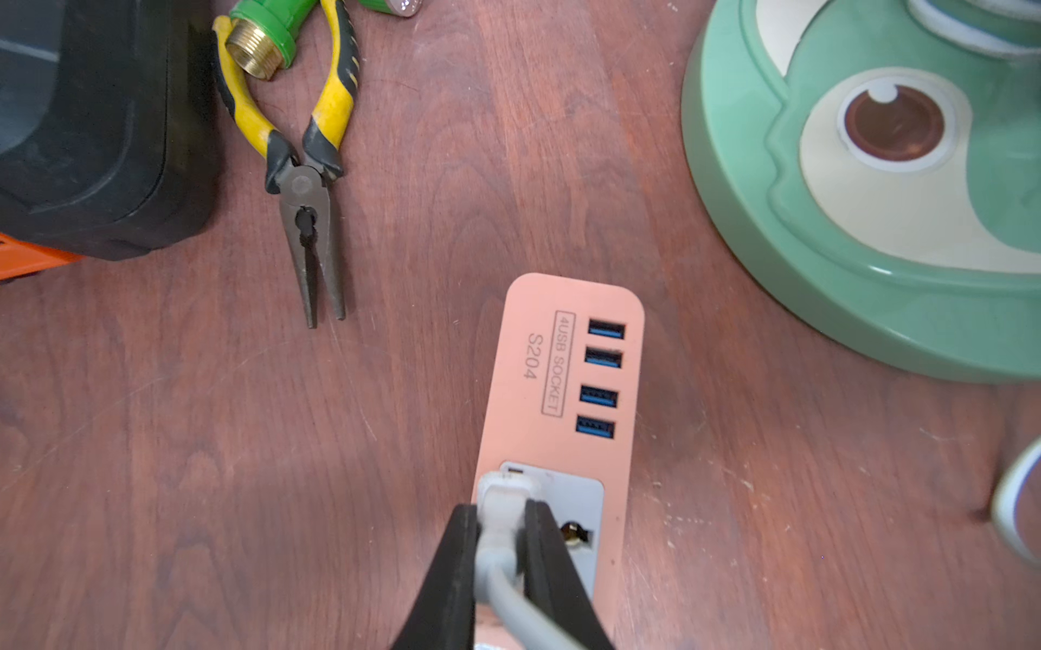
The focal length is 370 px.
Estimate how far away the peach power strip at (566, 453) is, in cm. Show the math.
Actual size ≈ 4.7 cm
Opposite edges: (481, 445), (630, 459)
Size in pixels = √((630 − 481)² + (459 − 445)²) = 150 px
Depth = focal length × actual size / size in pixels = 370 × 4.7 / 150 = 11.6 cm
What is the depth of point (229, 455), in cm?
16.0
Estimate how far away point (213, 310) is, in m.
0.174
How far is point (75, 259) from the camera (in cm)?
17.4
